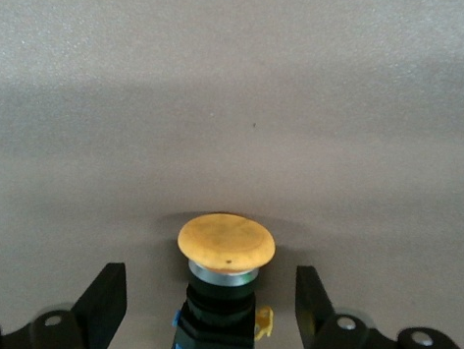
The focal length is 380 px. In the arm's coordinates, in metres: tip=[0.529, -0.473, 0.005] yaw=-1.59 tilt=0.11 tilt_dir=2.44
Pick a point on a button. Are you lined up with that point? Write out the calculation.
Button: pixel (224, 305)
Spot straight below the gripper: (210, 294)
Gap right in the image ≈ 0.007 m
Gap up in the image ≈ 0.004 m
Image right, in the arm's axes = (cos(yaw), sin(yaw)) = (cos(-1.59), sin(-1.59)) = (-0.019, -1.000)
Image up, in the arm's axes = (-sin(yaw), cos(yaw)) = (1.000, -0.019)
Move = gap right * image right + gap up * image up = 0.007 * (-0.019, -1.000) + 0.004 * (1.000, -0.019) = (0.004, -0.007) m
New position = tip + move = (0.529, -0.473) + (0.004, -0.007) = (0.533, -0.480) m
Distance to move = sqrt(0.004^2 + (-0.007)^2) = 0.008 m
Lined up (within 0.02 m)? 0.008 < 0.02, so yes
